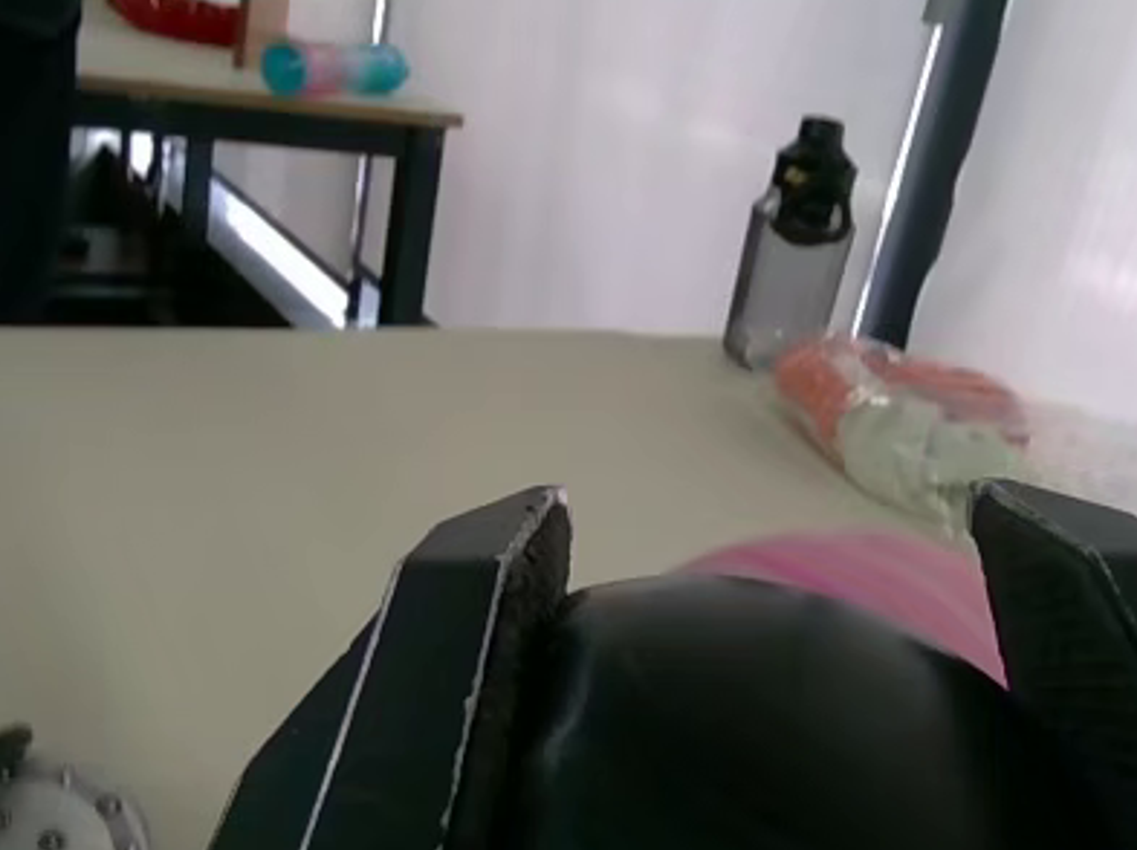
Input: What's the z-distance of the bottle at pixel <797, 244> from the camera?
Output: The bottle at pixel <797, 244> sits about 92 centimetres away.
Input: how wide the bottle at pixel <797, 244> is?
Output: roughly 8 centimetres
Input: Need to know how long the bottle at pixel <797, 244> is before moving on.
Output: Around 21 centimetres, longest side.
